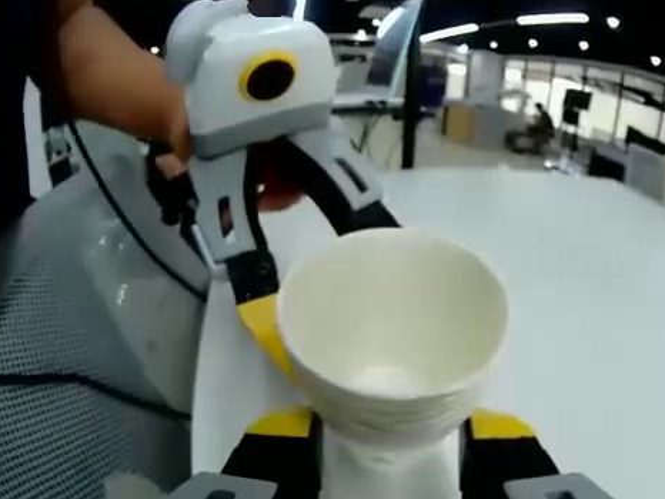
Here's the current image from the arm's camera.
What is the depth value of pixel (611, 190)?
0.611 meters
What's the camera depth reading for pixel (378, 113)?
0.539 meters
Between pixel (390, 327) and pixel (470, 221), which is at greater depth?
pixel (470, 221)
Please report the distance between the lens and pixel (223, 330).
0.237 meters
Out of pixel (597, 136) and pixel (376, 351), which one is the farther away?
pixel (597, 136)
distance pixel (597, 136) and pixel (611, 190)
5.341 meters
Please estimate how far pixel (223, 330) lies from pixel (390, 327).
0.166 meters
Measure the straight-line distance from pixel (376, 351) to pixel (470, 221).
0.325 meters
